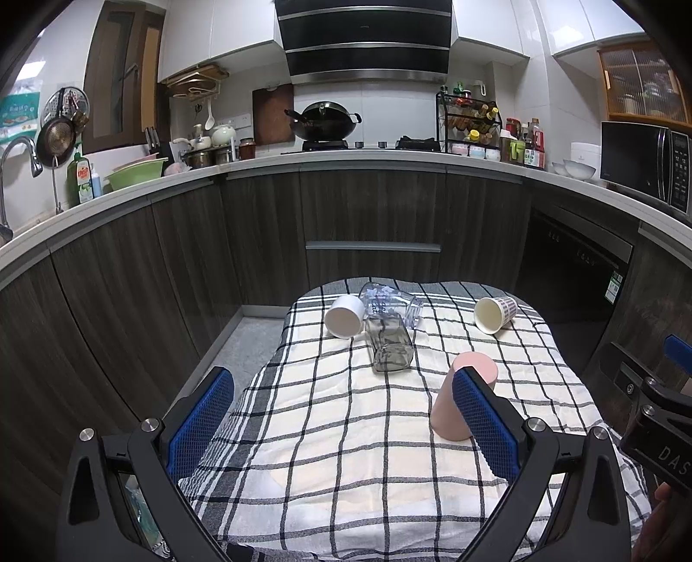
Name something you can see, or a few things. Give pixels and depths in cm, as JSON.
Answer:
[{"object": "checked cloth", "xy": [346, 432], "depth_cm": 32.4}, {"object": "pink cup", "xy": [447, 413], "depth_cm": 28.7}]

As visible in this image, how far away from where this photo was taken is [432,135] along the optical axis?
1344 mm

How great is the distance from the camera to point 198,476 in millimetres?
246

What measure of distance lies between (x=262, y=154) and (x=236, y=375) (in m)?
1.33

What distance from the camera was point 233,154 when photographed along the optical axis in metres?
1.35

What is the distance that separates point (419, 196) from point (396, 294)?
26.51 inches

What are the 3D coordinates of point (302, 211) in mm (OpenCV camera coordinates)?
(-175, -353, 1108)

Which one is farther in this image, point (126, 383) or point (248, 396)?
point (126, 383)

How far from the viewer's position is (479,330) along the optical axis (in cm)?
50.7

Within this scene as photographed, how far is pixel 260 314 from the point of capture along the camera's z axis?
1.40m

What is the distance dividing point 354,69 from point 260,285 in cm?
132.3

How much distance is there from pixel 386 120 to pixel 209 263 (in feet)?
4.16

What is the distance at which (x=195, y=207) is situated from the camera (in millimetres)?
913

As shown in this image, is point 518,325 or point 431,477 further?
point 518,325

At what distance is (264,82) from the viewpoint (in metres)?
1.25

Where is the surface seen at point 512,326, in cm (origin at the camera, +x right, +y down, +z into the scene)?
(38.1, 7.4, 50.7)

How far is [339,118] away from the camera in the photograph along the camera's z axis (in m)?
1.06

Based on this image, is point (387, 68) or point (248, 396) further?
point (387, 68)
